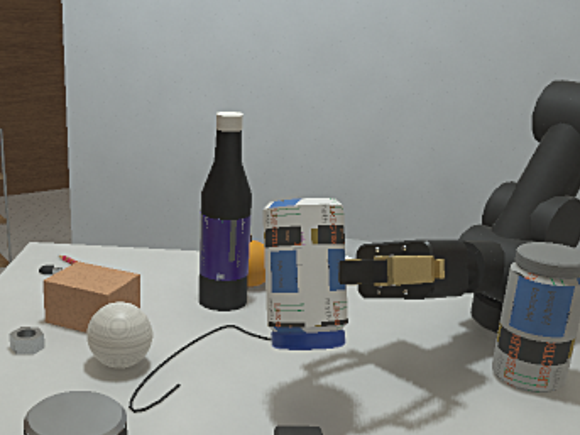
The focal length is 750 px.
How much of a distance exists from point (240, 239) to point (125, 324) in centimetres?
20.7

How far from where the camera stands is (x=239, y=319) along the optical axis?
88.1 cm

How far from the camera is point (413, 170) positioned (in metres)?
1.363

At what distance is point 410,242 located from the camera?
29.21 inches

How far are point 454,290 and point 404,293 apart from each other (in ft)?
0.151

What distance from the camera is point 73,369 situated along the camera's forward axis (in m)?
0.735

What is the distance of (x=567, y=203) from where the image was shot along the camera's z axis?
851 millimetres

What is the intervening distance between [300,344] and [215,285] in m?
0.264

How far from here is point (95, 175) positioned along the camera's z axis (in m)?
1.350

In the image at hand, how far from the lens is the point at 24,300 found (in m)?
0.886

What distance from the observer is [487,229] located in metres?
0.883

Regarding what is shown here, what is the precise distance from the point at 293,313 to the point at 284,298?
1.5 centimetres

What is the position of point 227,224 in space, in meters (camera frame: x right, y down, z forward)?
(-0.072, 0.008, 0.866)

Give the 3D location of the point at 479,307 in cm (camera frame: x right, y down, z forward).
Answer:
(22.0, 10.6, 90.8)

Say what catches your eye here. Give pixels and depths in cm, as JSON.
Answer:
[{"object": "bottle", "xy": [225, 222], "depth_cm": 86.6}, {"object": "jar", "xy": [305, 273], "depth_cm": 64.6}, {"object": "box", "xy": [87, 293], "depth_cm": 80.0}]
